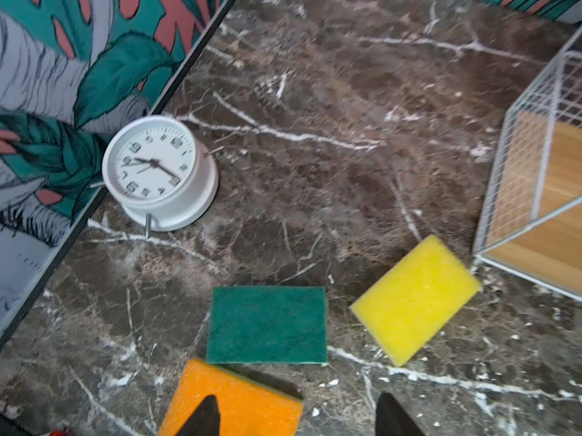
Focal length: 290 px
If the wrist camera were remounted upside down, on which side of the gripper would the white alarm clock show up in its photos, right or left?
right
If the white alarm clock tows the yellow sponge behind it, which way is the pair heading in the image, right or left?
left
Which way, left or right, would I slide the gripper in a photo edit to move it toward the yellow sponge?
right
